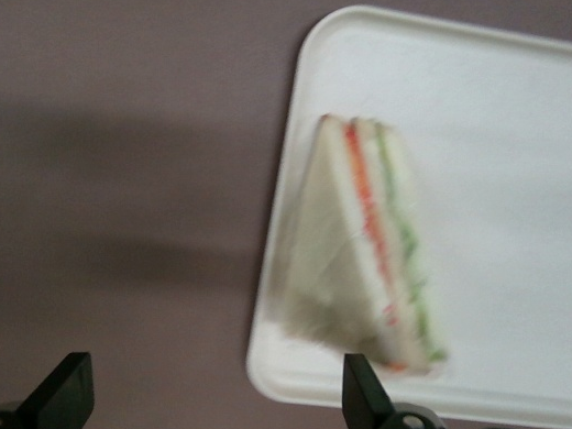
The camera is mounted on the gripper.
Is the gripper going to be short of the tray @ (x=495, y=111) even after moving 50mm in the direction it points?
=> Yes
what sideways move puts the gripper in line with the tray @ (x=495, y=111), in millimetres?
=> Lining my fingers up with the tray @ (x=495, y=111) takes a sideways move of 168mm to the right.
